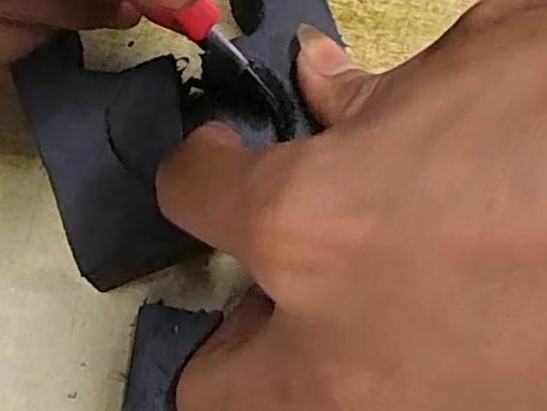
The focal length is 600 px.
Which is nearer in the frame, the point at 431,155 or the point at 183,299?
the point at 431,155

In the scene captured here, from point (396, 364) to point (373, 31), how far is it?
0.442 feet

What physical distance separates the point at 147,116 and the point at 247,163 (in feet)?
0.215

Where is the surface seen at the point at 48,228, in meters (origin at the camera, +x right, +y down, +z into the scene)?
(-0.061, 0.006, 0.159)

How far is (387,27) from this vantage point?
7.52 inches

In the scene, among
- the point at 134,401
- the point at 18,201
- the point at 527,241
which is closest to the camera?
the point at 527,241

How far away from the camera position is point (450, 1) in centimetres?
19.6

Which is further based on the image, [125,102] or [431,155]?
[125,102]

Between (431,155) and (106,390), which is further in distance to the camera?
(106,390)

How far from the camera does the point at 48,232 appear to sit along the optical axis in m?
0.159

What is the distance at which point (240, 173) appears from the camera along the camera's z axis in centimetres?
9.3

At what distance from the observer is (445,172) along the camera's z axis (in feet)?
0.243

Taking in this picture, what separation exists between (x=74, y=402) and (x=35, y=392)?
1.0 centimetres

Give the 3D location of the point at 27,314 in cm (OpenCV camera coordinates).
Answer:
(-6.3, 2.8, 15.1)

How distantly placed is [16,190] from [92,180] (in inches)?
1.32

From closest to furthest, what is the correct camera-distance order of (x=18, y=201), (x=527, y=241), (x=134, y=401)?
(x=527, y=241) → (x=134, y=401) → (x=18, y=201)

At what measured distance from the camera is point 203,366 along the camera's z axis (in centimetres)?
12.1

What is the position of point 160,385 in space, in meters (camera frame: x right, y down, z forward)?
(-0.027, 0.043, 0.141)

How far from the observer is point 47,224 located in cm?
15.9

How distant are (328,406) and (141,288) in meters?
0.079

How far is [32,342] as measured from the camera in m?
0.148

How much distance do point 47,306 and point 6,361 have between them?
0.64 inches

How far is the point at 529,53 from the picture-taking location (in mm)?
76
